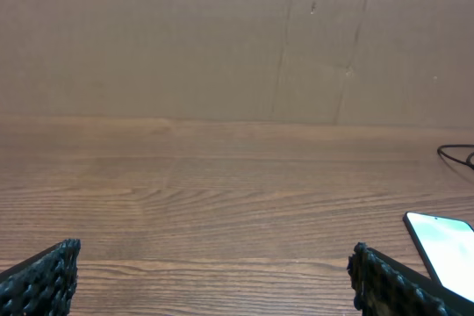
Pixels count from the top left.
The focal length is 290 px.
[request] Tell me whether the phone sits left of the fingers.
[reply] no
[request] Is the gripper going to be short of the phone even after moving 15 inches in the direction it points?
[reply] no
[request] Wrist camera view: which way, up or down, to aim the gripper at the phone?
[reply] down
